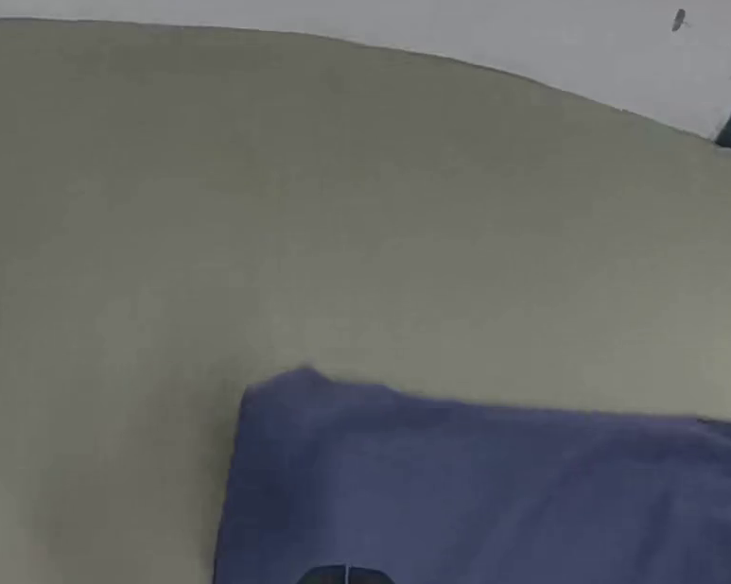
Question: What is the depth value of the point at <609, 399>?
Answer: Roughly 31.5 centimeters from the viewpoint.

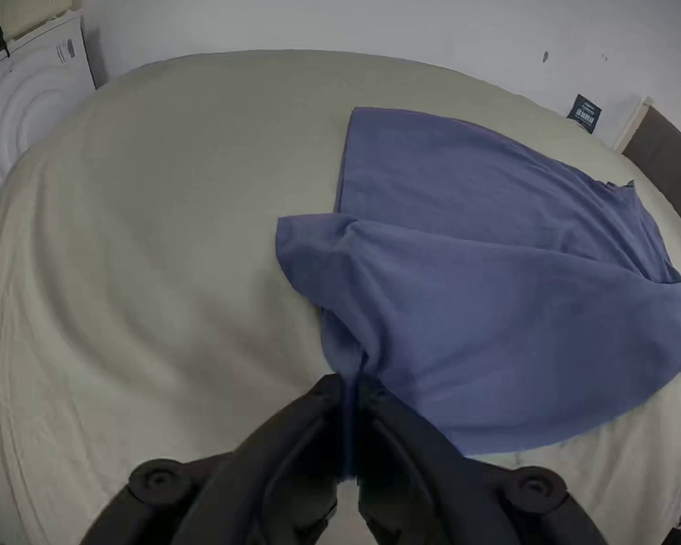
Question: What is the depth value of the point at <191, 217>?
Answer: Roughly 16.7 centimeters from the viewpoint.

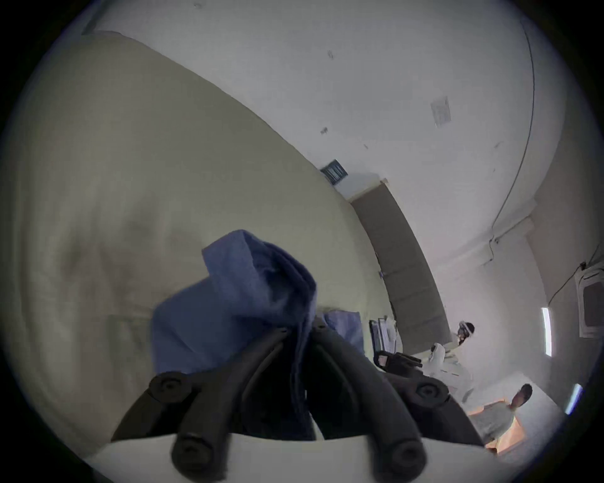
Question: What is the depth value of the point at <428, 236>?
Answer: Roughly 226.1 centimeters from the viewpoint.

